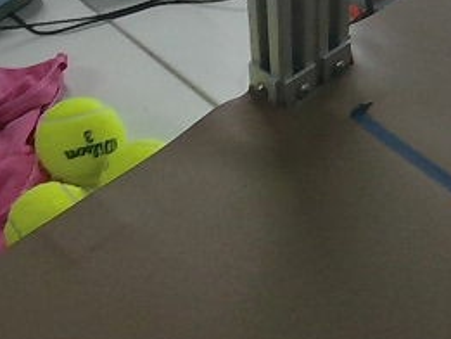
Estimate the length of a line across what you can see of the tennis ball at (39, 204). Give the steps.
Real size: about 5.0 cm
Edges: (5, 226), (69, 185)
Size in pixels = sqrt((69 - 5)^2 + (226 - 185)^2) = 76 px
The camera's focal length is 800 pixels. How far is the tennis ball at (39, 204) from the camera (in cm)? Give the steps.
Depth = focal length * real size / size in pixels = 800 * 5.0 / 76 = 52.6 cm
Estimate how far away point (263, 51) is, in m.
0.50
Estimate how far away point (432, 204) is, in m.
0.45
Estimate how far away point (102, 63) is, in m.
0.71
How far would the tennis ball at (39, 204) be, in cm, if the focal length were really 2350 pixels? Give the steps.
Depth = focal length * real size / size in pixels = 2350 * 5.0 / 76 = 154.6 cm
